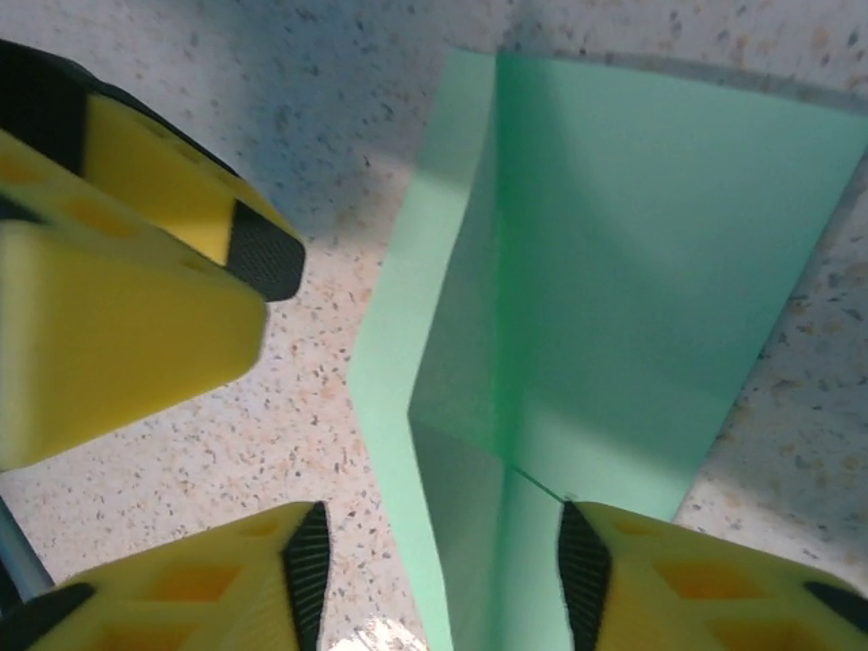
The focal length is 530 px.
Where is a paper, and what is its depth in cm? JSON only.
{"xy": [606, 229], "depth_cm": 12.3}
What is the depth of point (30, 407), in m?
0.069
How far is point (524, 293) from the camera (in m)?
0.135
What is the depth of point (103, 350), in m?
0.073
